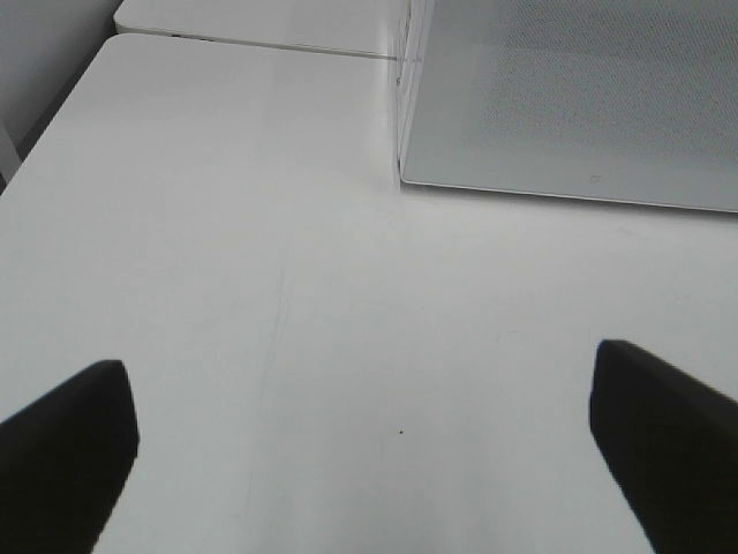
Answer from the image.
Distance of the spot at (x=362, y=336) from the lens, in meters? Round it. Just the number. 0.40
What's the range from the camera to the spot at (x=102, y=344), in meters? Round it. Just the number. 0.39
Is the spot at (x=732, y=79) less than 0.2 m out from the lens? No
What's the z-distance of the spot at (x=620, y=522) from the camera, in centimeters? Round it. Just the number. 33
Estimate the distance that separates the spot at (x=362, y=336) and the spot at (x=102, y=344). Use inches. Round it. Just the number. 7
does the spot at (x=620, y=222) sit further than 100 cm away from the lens No
